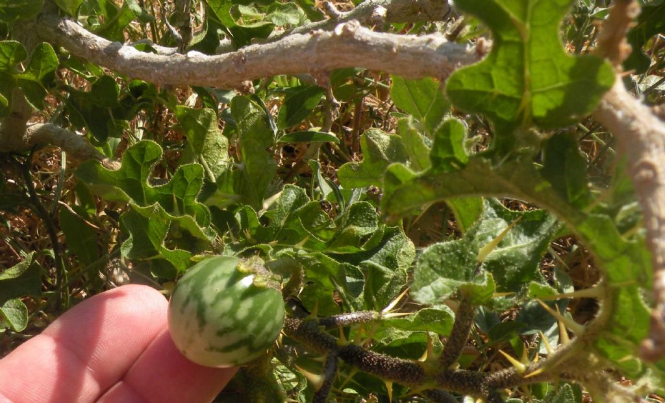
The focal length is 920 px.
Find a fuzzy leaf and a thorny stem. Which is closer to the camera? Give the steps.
Fuzzy leaf: pixel (253, 151), depth ≈ 24.8 cm
Thorny stem: pixel (422, 376), depth ≈ 20.5 cm
Compare the depths: 20.5 < 24.8
Closer: thorny stem
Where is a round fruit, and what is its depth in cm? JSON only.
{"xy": [224, 312], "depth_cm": 21.4}
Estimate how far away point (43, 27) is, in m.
0.253
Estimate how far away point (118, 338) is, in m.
0.278
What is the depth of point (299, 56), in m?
0.196
